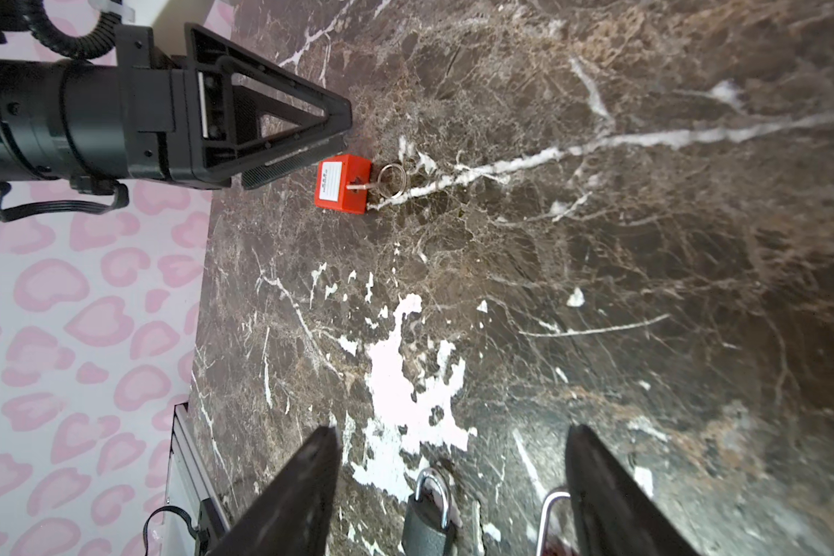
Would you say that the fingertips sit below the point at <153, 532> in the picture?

No.

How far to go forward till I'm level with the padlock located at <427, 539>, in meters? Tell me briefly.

About 0.047 m along the axis.

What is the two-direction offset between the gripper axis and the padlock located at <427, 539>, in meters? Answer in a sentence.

The gripper should go 0.010 m left and 0.139 m down.

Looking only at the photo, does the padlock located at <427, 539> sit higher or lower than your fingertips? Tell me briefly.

In the photo, the padlock located at <427, 539> appears lower than the fingertips.

